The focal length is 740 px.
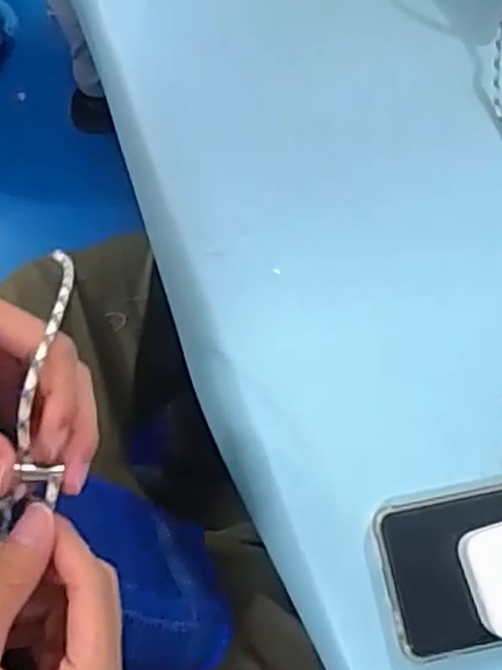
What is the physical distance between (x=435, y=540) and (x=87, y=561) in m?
0.196

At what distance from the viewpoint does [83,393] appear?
0.333m

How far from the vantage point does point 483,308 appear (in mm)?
448

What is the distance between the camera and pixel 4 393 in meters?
0.359

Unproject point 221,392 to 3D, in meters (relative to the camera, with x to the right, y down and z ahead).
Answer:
(-0.017, 0.033, 0.440)

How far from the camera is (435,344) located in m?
0.446

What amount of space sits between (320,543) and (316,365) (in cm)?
10.1

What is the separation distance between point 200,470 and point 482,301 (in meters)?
0.400

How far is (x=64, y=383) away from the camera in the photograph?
1.054 ft

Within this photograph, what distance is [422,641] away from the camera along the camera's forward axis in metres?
0.407

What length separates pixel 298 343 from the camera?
451 millimetres

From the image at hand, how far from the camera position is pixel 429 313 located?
17.67 inches

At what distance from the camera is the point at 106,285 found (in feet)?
1.977

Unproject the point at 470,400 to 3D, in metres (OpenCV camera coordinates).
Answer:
(0.128, 0.037, 0.437)

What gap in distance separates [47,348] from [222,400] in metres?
0.145

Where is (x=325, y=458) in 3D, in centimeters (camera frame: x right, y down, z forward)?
(4.3, 7.0, 43.1)
